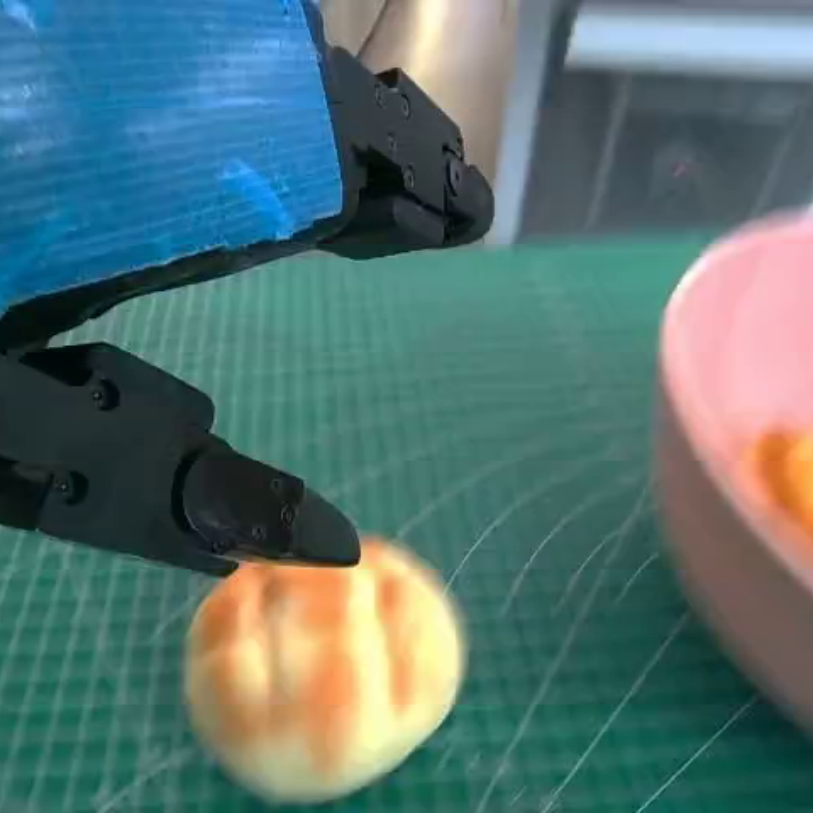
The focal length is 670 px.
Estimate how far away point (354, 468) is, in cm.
27.4
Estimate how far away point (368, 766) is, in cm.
16.9
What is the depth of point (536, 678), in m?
0.213
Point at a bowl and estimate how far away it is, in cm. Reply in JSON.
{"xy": [785, 320], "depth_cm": 23.2}
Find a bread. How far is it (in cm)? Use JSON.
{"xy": [320, 673], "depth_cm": 16.8}
